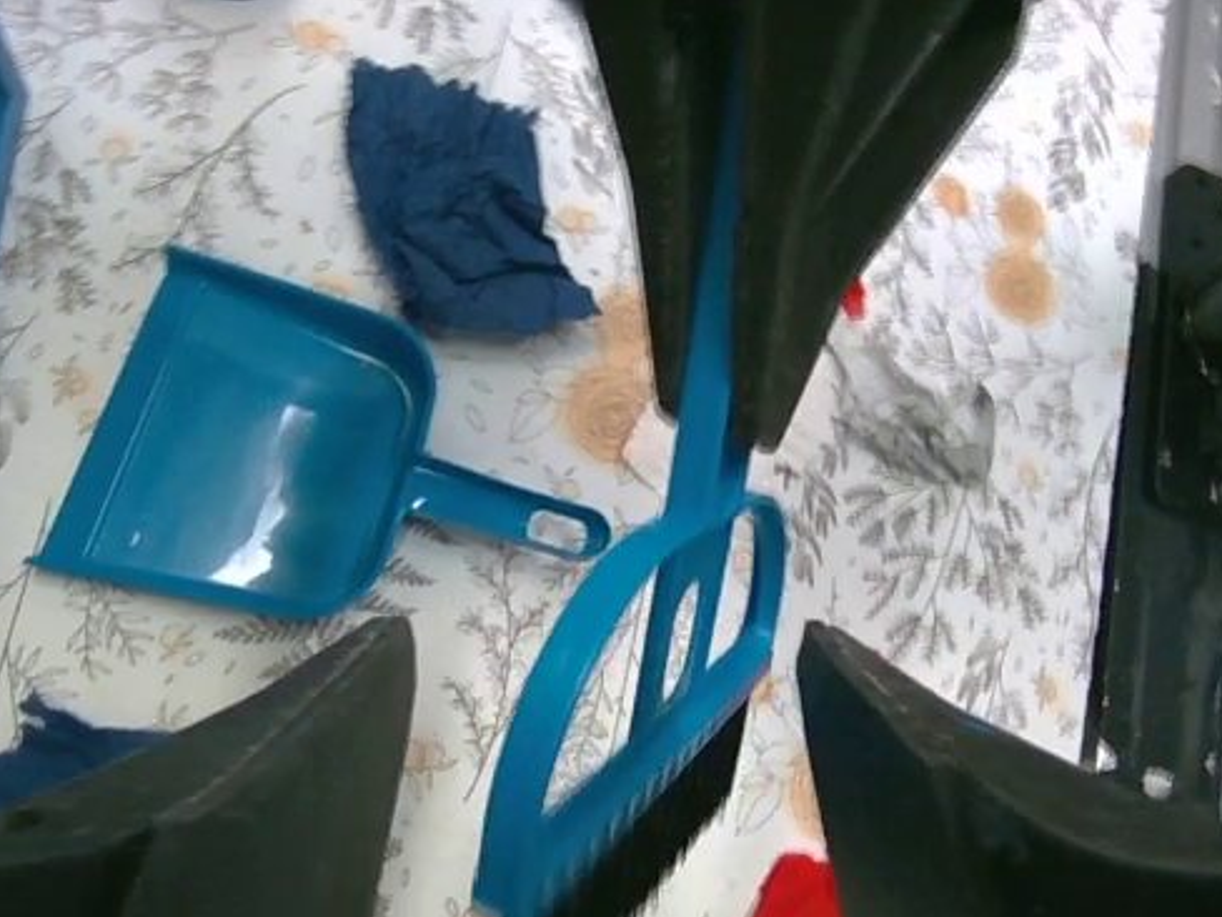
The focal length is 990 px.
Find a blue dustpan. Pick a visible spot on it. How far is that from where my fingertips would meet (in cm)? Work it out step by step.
Where the fingertips would meet: at (604, 644), depth ≈ 14.9 cm
Blue dustpan: at (251, 477), depth ≈ 35.2 cm
Forward = object depth - fingertip depth = 35.2 - 14.9 = 20.3 cm
Right of the fingertips ≈ -12.9 cm
Down from the fingertips ≈ -3.5 cm
Straight-line distance = √(forward² + right² + down²) = √(20.3² + (-12.9)² + (-3.5)²) = 24.3 cm
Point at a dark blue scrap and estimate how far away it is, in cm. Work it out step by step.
Position in the image: (441, 159)
Opposite edges: (365, 225), (536, 167)
Apparent span = √((536 - 365)² + (225 - 167)²) = 181 px
True span ≈ 7.6 cm
Depth = focal length × true span / apparent span = 990 × 7.6 / 181 = 41.6 cm
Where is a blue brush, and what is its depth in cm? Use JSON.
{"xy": [569, 873], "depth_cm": 14.1}
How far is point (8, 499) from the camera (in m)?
0.330
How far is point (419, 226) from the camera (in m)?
0.387
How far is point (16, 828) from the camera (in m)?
0.071
